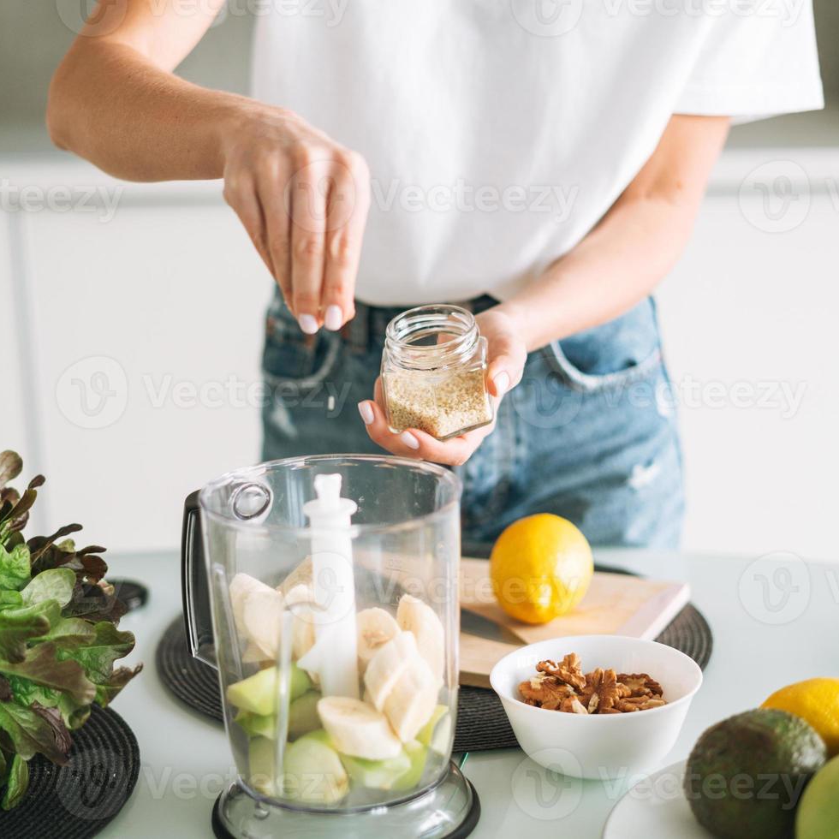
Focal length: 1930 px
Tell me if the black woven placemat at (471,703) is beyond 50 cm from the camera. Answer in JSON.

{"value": true}

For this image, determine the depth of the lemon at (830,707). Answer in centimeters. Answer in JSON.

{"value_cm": 109}

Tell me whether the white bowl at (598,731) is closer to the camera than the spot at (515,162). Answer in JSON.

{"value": true}

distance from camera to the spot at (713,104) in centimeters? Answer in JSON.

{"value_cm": 169}

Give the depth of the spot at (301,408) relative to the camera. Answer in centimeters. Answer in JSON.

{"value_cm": 180}

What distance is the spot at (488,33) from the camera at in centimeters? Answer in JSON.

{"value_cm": 168}

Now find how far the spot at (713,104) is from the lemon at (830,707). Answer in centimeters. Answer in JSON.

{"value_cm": 75}

